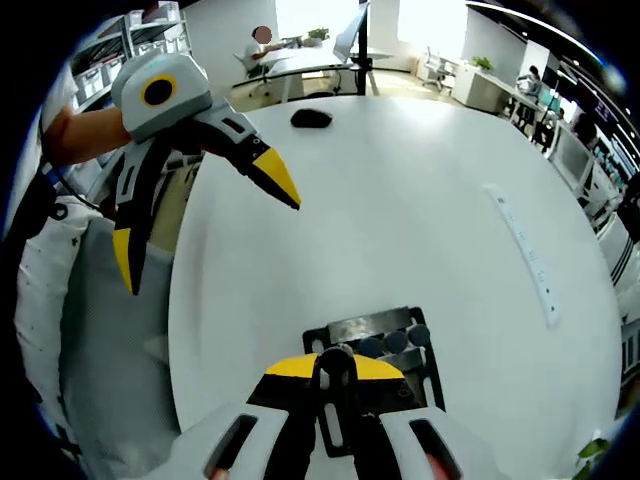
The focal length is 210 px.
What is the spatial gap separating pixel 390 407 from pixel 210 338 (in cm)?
23.6

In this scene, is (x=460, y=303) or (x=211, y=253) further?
(x=211, y=253)

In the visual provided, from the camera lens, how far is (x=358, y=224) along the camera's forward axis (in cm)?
28.6

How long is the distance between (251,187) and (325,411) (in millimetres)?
342

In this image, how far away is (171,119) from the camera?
0.359ft

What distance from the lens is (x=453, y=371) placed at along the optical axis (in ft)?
0.627

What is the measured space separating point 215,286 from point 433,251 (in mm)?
295

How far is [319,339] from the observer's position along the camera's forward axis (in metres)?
0.215

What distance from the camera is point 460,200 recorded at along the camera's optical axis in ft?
1.014

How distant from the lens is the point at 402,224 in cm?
28.5

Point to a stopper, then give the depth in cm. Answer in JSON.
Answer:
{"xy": [335, 363], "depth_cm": 11.4}

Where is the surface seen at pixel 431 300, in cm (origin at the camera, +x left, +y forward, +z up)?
(-12.3, 23.4, -5.4)

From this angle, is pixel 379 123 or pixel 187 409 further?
pixel 379 123

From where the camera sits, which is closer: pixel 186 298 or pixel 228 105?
pixel 228 105

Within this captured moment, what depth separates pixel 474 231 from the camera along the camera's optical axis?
0.279 metres

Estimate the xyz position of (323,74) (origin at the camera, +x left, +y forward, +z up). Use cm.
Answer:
(11.0, 258.1, 303.9)

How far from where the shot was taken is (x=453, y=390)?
0.180 metres

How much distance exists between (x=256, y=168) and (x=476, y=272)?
29.4cm
